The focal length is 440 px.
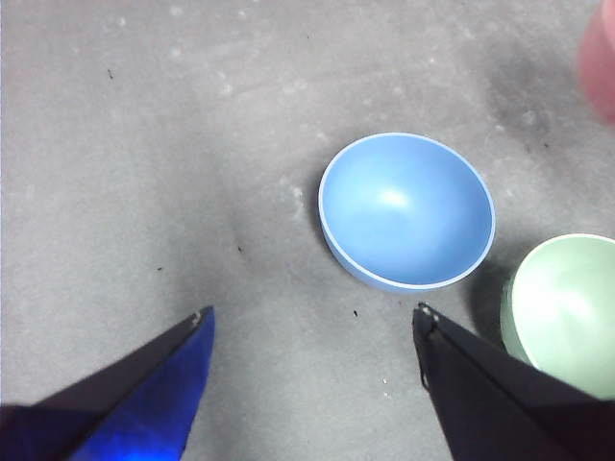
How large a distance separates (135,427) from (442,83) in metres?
0.54

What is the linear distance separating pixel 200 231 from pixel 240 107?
16.3cm

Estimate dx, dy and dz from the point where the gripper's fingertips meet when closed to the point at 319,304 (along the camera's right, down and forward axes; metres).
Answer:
(0.004, 0.041, 0.270)

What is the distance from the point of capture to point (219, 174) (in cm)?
45.8

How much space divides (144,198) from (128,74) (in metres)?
0.17

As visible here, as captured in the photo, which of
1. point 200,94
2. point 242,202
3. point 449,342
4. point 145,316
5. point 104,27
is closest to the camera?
point 449,342

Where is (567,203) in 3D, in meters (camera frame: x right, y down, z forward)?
(0.270, -0.030, 0.469)

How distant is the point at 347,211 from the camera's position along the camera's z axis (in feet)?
1.39

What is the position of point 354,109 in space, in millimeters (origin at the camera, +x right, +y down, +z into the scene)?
(46, -143, 510)

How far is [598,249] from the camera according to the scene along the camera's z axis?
0.38 m

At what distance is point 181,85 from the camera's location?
0.51 meters

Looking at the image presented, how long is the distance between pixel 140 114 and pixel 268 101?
0.467 feet

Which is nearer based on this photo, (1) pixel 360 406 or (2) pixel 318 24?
(1) pixel 360 406

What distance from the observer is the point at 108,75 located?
50.8 centimetres

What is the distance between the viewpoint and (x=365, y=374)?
14.89 inches

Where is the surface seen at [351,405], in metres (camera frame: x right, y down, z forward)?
(0.030, 0.146, 0.366)

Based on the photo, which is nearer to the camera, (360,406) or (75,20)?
(360,406)

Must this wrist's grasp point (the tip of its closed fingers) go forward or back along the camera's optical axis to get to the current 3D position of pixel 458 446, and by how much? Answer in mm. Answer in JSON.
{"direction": "back", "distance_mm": 29}

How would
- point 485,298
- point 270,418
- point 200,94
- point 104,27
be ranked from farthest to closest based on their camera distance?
point 104,27 → point 200,94 → point 485,298 → point 270,418

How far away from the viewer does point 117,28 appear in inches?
21.37

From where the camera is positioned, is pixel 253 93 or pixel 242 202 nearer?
pixel 242 202

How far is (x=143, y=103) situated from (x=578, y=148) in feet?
1.63

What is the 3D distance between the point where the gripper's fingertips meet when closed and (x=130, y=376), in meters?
0.06

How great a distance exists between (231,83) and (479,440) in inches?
19.46

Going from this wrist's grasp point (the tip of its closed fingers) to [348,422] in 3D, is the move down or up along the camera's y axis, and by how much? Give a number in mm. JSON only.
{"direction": "down", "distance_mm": 131}

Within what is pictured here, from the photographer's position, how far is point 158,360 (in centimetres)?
9.5

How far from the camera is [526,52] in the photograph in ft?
1.87
